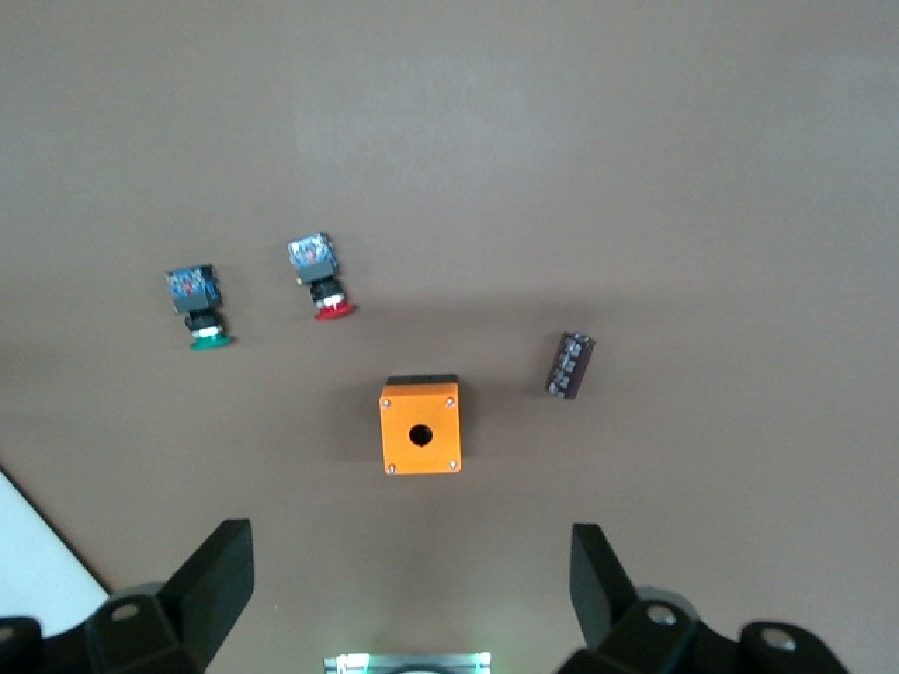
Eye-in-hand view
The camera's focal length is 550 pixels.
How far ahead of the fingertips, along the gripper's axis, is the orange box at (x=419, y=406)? 13 in.
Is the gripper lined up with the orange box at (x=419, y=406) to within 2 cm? No.
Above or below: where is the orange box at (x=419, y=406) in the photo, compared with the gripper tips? Above.
